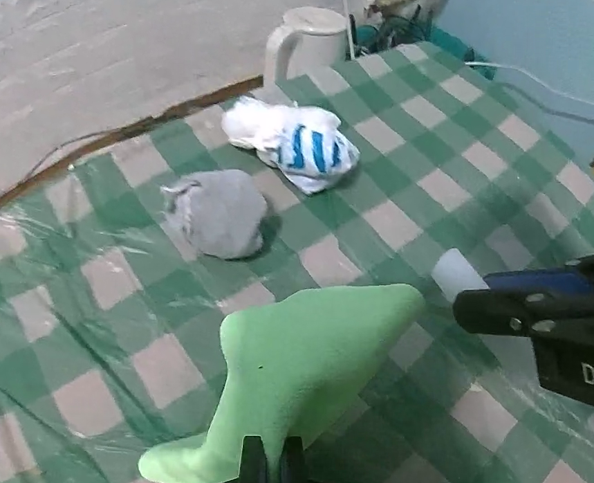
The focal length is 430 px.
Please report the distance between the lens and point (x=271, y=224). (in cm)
That's 27.8 cm.

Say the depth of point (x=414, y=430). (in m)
0.201 m or so.

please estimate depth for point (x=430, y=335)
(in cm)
About 24.1 cm.

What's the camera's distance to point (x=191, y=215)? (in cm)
Roughly 22.1 cm.

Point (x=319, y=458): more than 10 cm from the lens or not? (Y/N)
Y.

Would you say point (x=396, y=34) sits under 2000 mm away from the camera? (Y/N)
Y.

